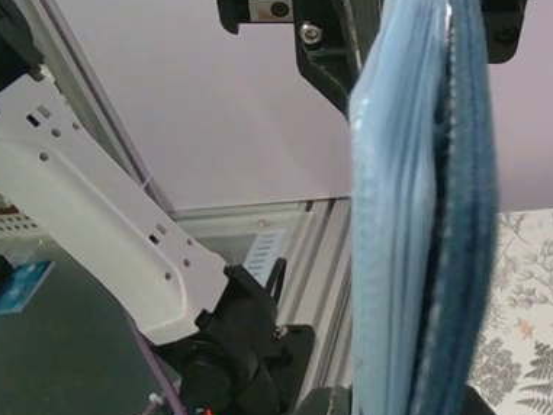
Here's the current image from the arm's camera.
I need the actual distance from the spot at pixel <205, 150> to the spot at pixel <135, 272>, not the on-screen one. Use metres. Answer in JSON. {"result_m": 0.378}
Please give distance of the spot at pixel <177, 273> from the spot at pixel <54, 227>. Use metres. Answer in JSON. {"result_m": 0.083}
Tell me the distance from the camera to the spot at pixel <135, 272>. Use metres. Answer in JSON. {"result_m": 0.439}
